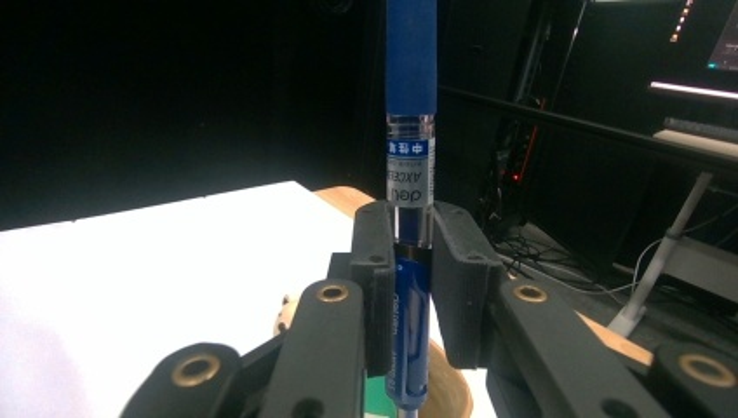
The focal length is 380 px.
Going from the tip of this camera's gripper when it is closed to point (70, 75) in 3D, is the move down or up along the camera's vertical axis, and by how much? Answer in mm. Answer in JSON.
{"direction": "up", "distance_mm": 286}

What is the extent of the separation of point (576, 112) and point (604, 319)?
914mm

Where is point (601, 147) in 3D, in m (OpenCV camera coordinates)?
(0.952, -0.254, 1.545)

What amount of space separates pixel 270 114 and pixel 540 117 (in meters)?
0.768

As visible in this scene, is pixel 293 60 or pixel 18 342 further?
pixel 293 60

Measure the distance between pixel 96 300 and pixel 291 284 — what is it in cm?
14.2

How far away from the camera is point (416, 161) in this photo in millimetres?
90

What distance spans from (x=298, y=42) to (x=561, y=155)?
4.184 ft

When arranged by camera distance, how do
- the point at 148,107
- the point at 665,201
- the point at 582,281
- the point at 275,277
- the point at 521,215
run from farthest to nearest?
1. the point at 521,215
2. the point at 582,281
3. the point at 665,201
4. the point at 148,107
5. the point at 275,277

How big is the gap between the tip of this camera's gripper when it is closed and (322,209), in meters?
0.358

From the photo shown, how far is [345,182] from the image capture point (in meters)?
1.455

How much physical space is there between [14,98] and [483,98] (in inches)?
42.73

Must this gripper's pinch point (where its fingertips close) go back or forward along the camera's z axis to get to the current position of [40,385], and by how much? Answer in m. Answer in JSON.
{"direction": "forward", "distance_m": 0.098}

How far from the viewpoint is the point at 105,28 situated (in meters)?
0.799

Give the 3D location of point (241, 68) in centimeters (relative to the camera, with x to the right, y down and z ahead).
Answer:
(-35.3, -38.5, 103.5)

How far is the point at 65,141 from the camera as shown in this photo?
822 millimetres

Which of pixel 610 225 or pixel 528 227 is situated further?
pixel 528 227

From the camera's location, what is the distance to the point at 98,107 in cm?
84.2

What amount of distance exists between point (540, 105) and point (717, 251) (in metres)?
0.939

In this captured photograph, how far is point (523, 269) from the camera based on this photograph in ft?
5.661

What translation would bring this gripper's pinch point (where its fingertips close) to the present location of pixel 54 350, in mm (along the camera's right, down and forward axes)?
(-203, 81, 119)

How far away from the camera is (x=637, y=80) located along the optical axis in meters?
1.511

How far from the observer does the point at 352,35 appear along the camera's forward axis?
124.5cm

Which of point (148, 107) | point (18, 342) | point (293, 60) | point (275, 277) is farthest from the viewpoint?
point (293, 60)

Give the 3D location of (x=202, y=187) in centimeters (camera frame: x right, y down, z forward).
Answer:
(-48.4, -6.3, 109.5)

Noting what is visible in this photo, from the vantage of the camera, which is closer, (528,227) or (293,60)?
(293,60)

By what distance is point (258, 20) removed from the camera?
101.7 centimetres
